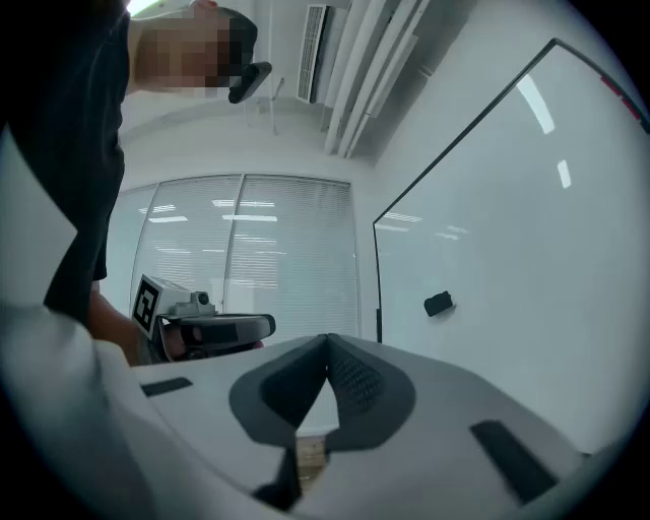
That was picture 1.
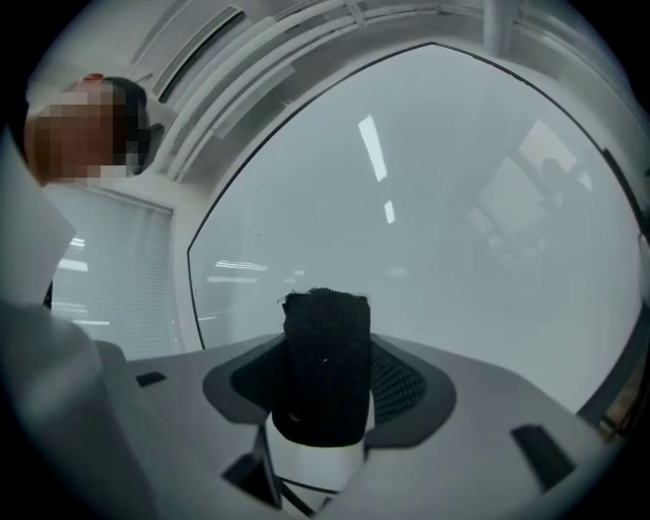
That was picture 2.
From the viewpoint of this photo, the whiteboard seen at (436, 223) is 16.3 cm away.
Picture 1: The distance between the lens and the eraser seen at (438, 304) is 44.2 cm.
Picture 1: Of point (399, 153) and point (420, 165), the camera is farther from point (399, 153).
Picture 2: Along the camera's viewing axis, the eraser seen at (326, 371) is 7.9 cm out.
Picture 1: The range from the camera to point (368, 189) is 155.2 cm.
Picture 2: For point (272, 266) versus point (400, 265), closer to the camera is point (400, 265).
